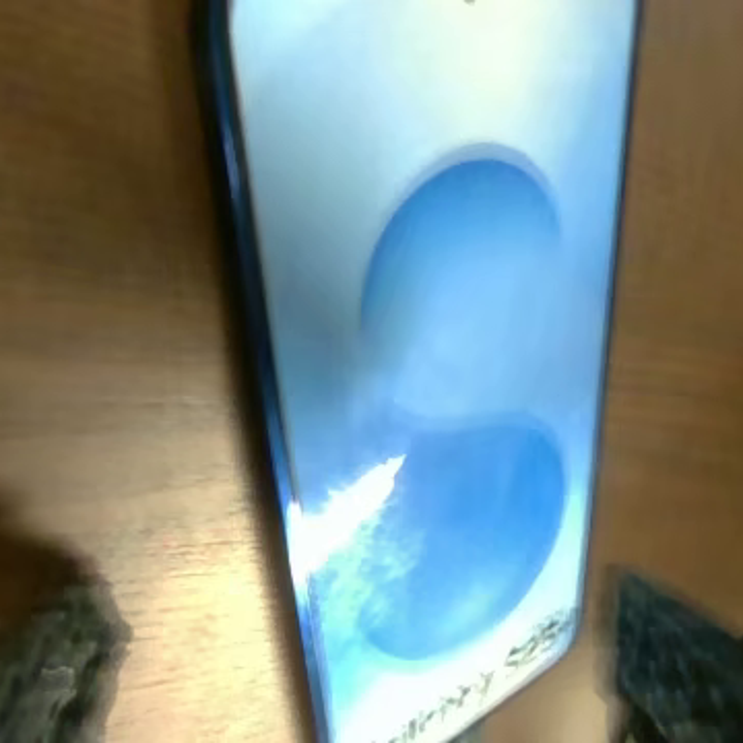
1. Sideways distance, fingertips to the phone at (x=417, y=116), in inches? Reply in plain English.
Maybe 0.3 in right.
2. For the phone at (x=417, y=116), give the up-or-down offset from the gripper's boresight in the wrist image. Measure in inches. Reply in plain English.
Looks like 2.5 in up.
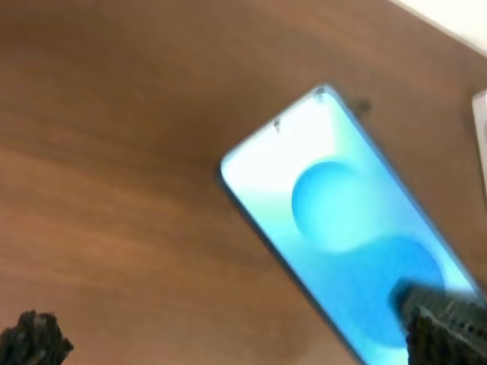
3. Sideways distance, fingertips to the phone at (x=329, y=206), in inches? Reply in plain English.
Maybe 1.7 in right.
